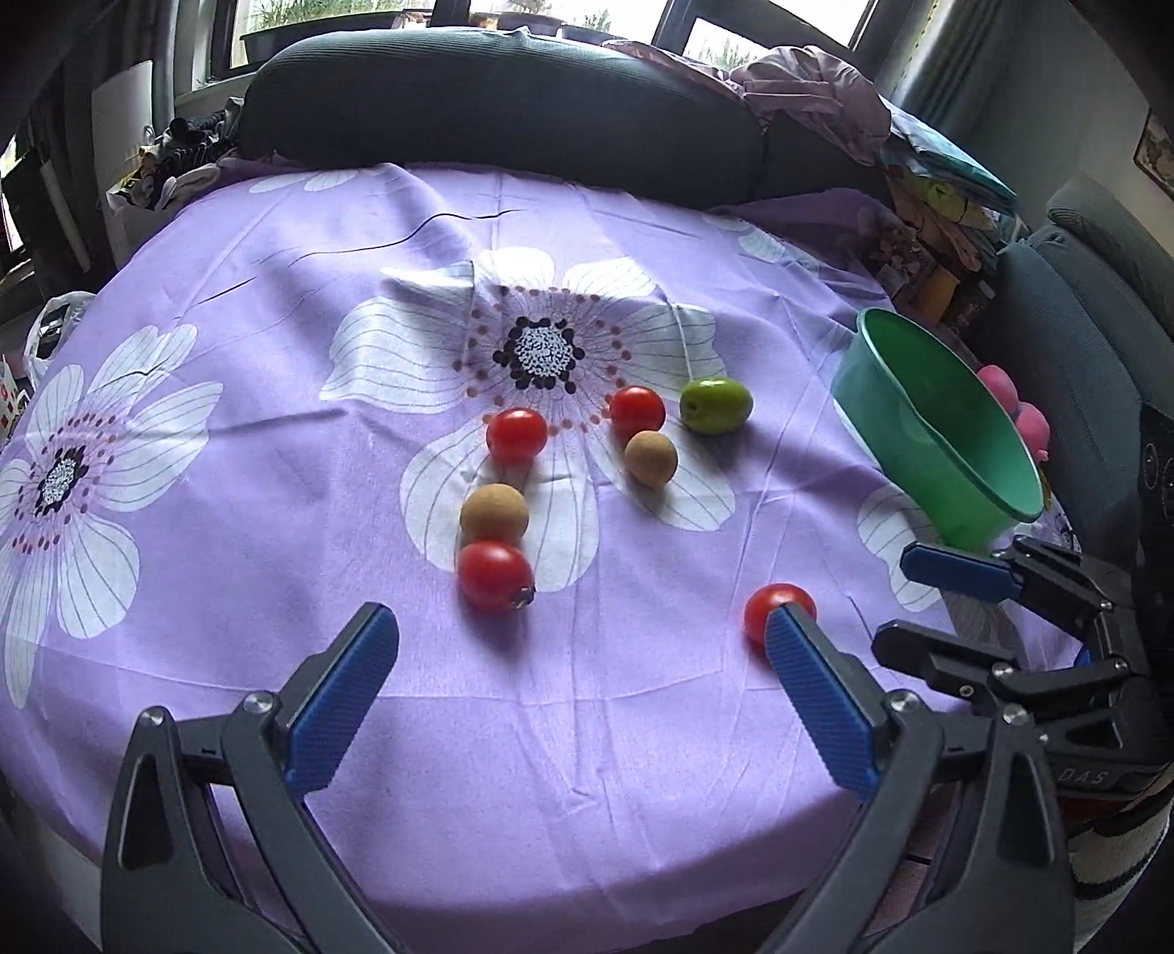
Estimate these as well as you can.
[request] If the photo were cut vertically halfway between the tomato at (x=495, y=577) and the green fruit at (x=715, y=405), would the green fruit at (x=715, y=405) be on the right or left piece?
[reply] Right
[request] If the green fruit at (x=715, y=405) and the tomato at (x=495, y=577) got mixed up and traded places, where would the tomato at (x=495, y=577) sit relative to the green fruit at (x=715, y=405) afterward, right or left?
[reply] Right
[request] Which of the green fruit at (x=715, y=405) or the tomato at (x=495, y=577) could the wrist camera touch with a shorter straight move?
[reply] The tomato
